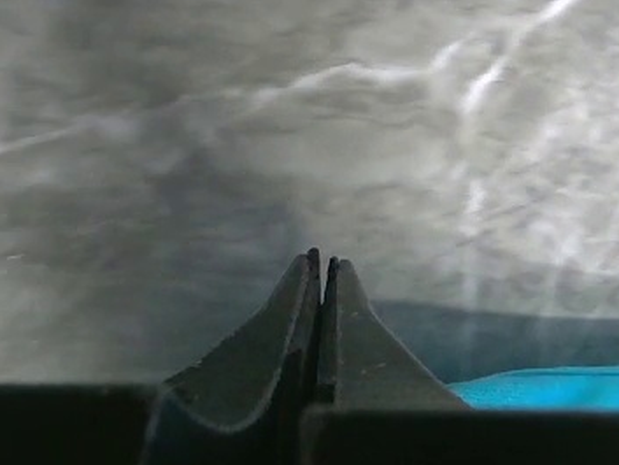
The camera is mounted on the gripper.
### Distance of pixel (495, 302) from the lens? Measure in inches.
Around 8.7 inches.

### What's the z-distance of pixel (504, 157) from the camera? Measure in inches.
Around 8.1 inches.

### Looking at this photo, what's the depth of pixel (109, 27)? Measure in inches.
Around 6.0 inches.

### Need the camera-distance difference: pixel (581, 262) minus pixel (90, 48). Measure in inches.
Around 3.1 inches.

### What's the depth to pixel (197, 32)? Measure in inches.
Around 6.3 inches.

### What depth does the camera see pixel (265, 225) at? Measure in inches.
Around 7.2 inches.

